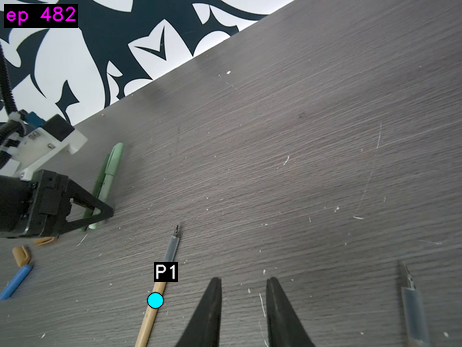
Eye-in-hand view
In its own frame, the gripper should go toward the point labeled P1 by 0.093 meters to the left and 0.117 meters down.
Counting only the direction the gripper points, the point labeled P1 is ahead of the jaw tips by 0.069 meters.
